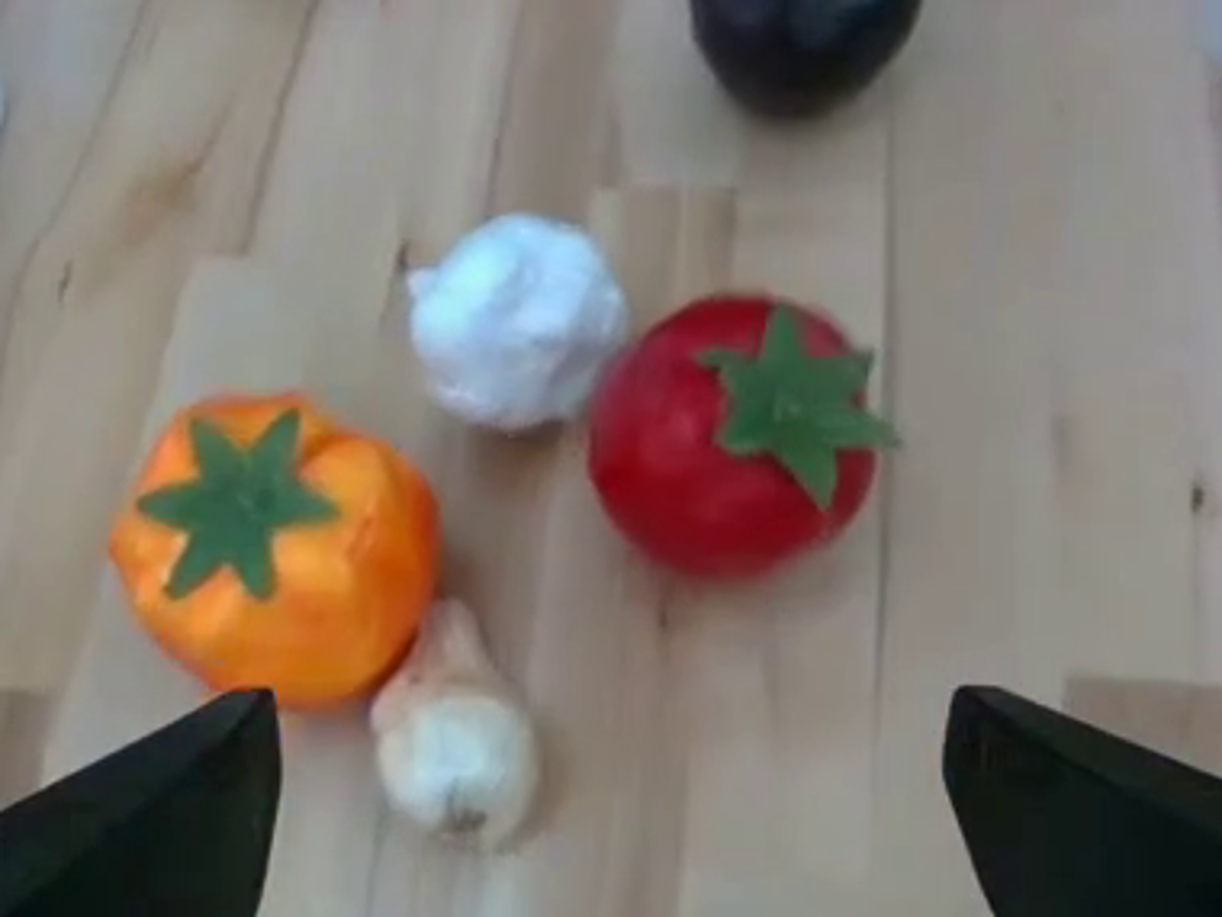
> the red toy tomato at pixel (x=734, y=442), width
Report lengths in cm.
6.5 centimetres
